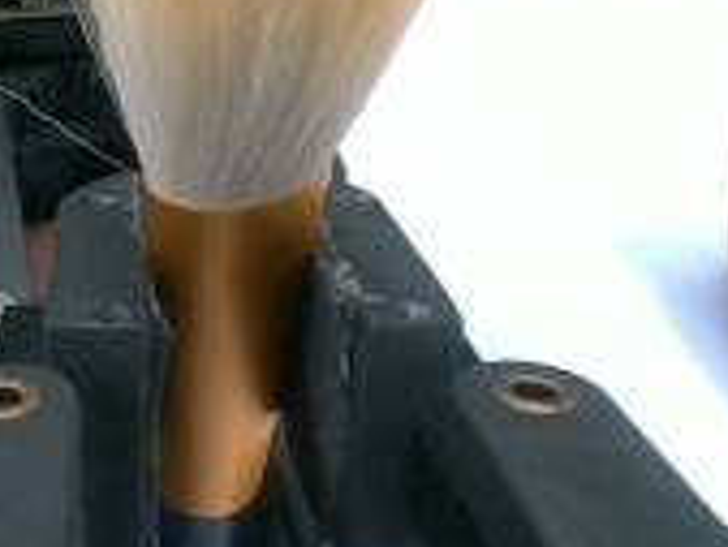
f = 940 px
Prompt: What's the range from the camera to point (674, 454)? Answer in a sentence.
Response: Point (674, 454) appears at a camera distance of 0.283m.

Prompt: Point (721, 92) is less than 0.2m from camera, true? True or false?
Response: false

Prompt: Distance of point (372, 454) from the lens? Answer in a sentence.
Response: From the viewpoint of this photo, point (372, 454) is 0.083m away.

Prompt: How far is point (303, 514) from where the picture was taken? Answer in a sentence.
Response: From where the picture was taken, point (303, 514) is about 0.093m away.

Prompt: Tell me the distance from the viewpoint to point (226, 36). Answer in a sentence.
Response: Measured from the camera, point (226, 36) is 0.072m away.

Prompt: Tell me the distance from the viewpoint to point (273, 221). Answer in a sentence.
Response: Point (273, 221) has a depth from the camera of 0.085m.

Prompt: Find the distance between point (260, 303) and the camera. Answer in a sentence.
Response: From where the picture was taken, point (260, 303) is about 0.089m away.

